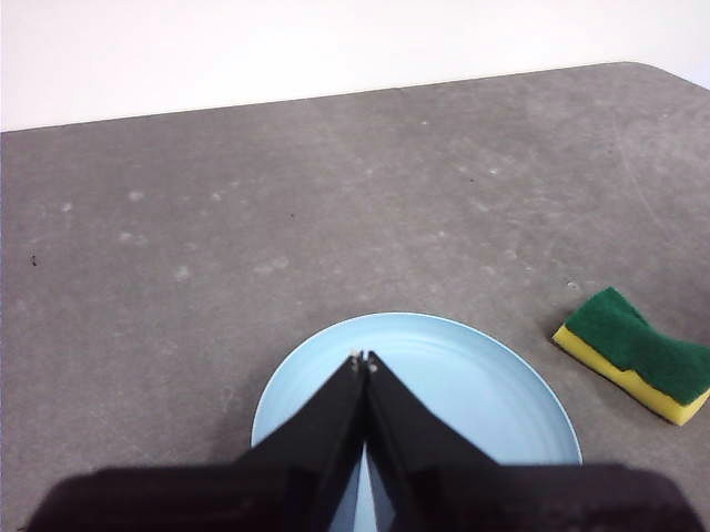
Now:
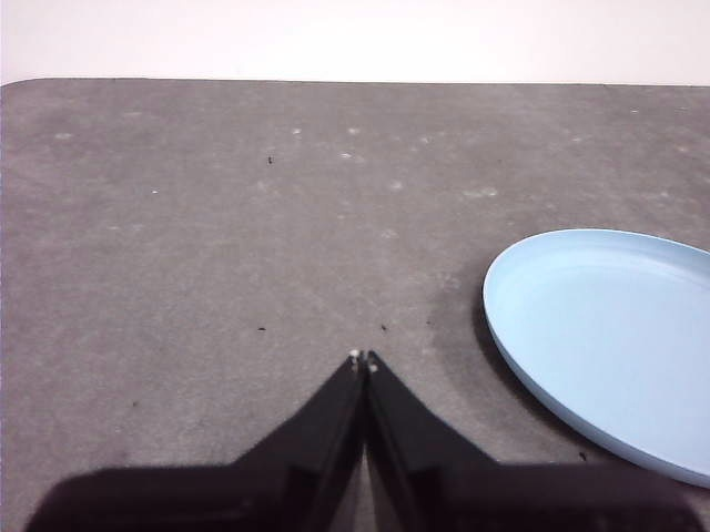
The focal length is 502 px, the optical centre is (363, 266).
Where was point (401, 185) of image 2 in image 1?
[187, 271]
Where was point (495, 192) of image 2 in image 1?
[286, 261]
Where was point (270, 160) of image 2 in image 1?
[33, 260]
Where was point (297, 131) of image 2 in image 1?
[68, 207]
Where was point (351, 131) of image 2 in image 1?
[132, 196]
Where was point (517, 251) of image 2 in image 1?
[290, 364]
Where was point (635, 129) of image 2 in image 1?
[423, 148]
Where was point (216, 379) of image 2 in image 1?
out of view
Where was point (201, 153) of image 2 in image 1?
out of view
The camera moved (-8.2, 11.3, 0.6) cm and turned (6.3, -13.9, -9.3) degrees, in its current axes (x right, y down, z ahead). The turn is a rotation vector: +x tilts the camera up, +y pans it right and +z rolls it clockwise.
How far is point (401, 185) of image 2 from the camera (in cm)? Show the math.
In image 1: (187, 271)
Lens distortion: small
Corrected for the turn = (187, 271) rotated by (-6.3, 13.9, 9.3) degrees = (312, 307)
Disparity in y = 307 - 185 = 122 px
Pixels from centre = 307 - 266 = 41 px
Depth = (focal length * move down - pixels from centre * move ahead) / disparity = (502 * 11.3 - 41 * 0.6) / 122 = (5672.6 - 24.6) / 122 = 5648 / 122 = 46.3 cm
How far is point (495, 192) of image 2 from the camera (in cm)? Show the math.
In image 1: (286, 261)
Lens distortion: small
Corrected for the turn = (286, 261) rotated by (-6.3, 13.9, 9.3) degrees = (405, 314)
Disparity in y = 314 - 192 = 122 px
Pixels from centre = 314 - 266 = 48 px
Depth = (focal length * move down - pixels from centre * move ahead) / disparity = (502 * 11.3 - 48 * 0.6) / 122 = (5672.6 - 28.8) / 122 = 5643.8 / 122 = 46.3 cm
